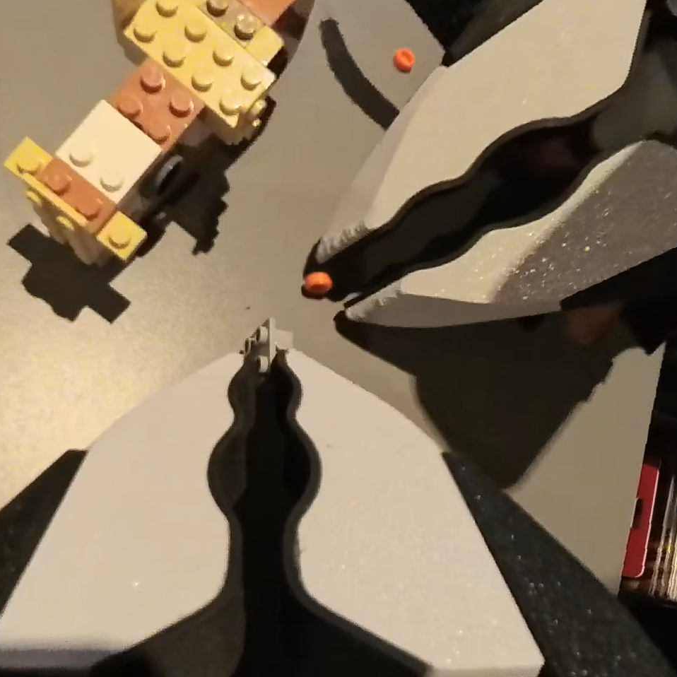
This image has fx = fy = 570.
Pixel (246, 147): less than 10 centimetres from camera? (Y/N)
N
